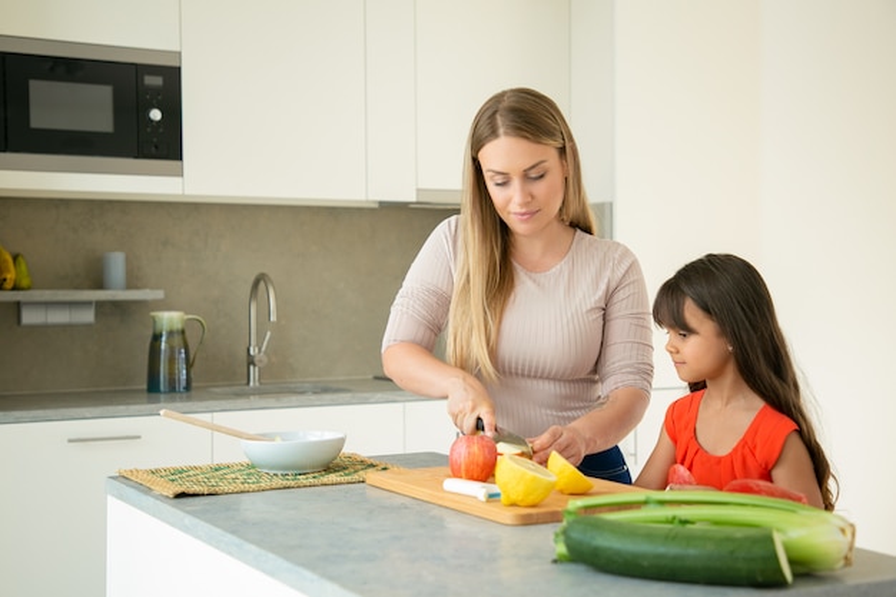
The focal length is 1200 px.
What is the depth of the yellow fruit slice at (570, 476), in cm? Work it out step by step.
Opposite edges: (549, 456), (590, 491)
True span across the line of sight ≈ 8.0 cm
Apparent span = √((590 - 549)² + (491 - 456)²) = 54 px
Distance = focal length × true span / apparent span = 1200 × 8.0 / 54 = 177.8 cm
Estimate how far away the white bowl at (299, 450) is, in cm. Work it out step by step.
Opposite edges: (241, 448), (345, 442)
True span across the line of sight ≈ 17.8 cm
Apparent span = √((345 - 241)² + (448 - 442)²) = 104 px
Distance = focal length × true span / apparent span = 1200 × 17.8 / 104 = 205.4 cm
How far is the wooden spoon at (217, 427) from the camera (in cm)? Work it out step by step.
Opposite edges: (159, 411), (270, 441)
True span across the line of sight ≈ 19.5 cm
Apparent span = √((270 - 159)² + (441 - 411)²) = 115 px
Distance = focal length × true span / apparent span = 1200 × 19.5 / 115 = 203.5 cm
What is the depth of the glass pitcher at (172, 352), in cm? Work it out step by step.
Opposite edges: (176, 311), (176, 393)
True span across the line of sight ≈ 25.2 cm
Apparent span = 393 - 311 = 82 px
Distance = focal length × true span / apparent span = 1200 × 25.2 / 82 = 368.8 cm
